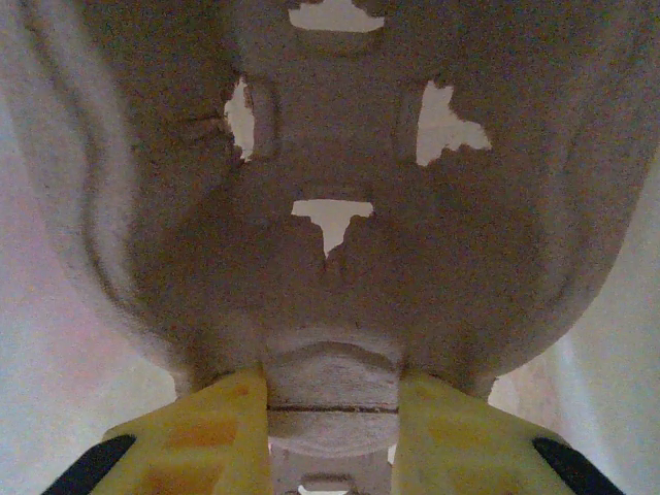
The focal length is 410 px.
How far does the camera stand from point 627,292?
0.192 metres

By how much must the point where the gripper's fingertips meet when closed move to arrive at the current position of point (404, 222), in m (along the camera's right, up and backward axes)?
(0.018, 0.040, -0.008)

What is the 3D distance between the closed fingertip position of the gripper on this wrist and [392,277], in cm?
3.0

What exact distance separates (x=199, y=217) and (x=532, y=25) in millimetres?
75

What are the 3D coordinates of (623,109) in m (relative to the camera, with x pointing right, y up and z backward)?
(0.051, 0.024, -0.069)

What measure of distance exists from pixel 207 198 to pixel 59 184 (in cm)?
3.0

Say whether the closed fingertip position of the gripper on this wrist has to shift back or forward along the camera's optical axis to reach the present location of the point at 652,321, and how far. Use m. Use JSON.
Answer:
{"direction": "forward", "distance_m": 0.104}

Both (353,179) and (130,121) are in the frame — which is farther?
(353,179)

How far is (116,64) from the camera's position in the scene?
6.6 cm

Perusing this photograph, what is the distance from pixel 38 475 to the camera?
0.960ft

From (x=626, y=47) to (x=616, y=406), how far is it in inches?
9.17

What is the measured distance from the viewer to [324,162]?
10.2cm

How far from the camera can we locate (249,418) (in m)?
0.070

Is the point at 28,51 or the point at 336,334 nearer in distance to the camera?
the point at 28,51

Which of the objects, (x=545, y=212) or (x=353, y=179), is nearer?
(x=545, y=212)

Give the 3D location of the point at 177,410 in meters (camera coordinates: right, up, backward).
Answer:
(-0.027, -0.029, -0.072)

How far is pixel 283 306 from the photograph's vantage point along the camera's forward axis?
0.292ft

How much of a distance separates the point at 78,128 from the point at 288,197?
0.152 feet

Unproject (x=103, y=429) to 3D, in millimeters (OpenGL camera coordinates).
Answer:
(-152, -124, -273)

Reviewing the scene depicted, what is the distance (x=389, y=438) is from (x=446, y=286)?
0.114 feet

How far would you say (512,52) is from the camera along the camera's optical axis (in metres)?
0.074

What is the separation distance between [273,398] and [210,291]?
0.028m

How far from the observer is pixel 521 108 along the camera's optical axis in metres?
0.076

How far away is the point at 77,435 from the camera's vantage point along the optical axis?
274 mm

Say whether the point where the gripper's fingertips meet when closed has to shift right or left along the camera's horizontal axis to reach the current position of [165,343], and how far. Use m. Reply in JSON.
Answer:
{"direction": "left", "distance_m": 0.035}
